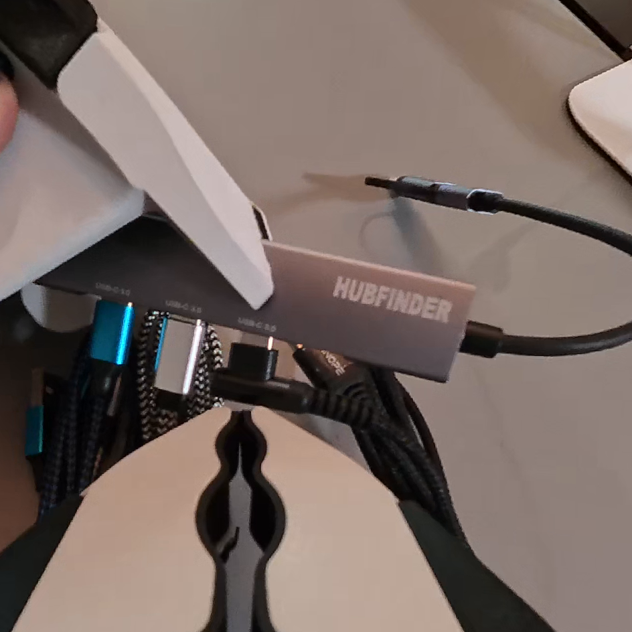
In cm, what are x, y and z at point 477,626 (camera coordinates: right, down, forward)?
(2.2, 4.3, 6.9)

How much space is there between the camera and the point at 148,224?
13.0cm

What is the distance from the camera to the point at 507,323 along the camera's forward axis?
0.814ft

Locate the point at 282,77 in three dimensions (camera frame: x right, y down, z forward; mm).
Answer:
(-20, -106, 289)

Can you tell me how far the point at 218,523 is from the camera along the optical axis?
0.315ft

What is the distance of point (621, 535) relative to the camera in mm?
204

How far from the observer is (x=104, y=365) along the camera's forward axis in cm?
13.1

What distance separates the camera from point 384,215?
0.259 metres

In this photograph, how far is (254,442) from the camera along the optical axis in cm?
11.1

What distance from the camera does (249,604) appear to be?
0.465 ft

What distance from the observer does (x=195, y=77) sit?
265 mm
